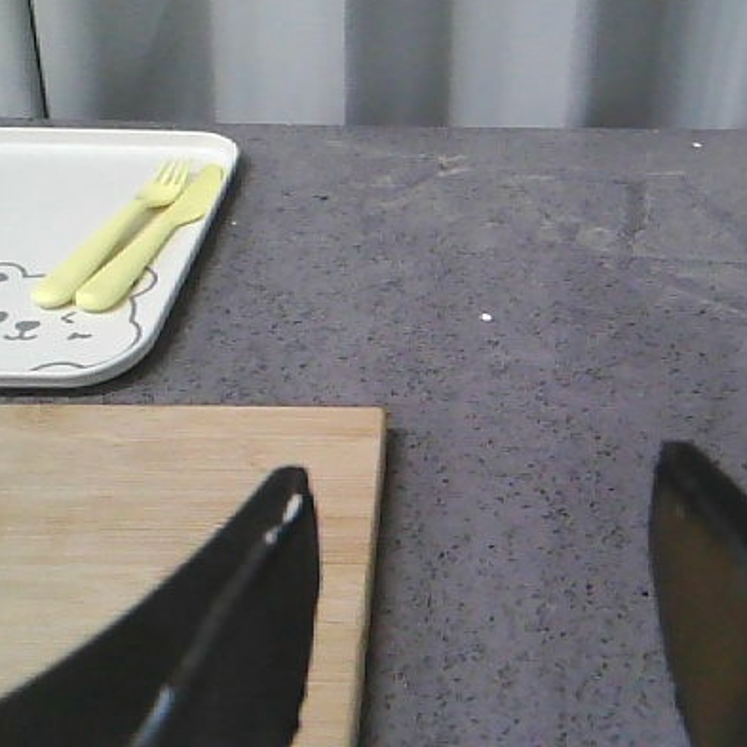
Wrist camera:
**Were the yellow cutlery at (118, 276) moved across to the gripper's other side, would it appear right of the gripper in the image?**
yes

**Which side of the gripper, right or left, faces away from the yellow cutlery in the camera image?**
right

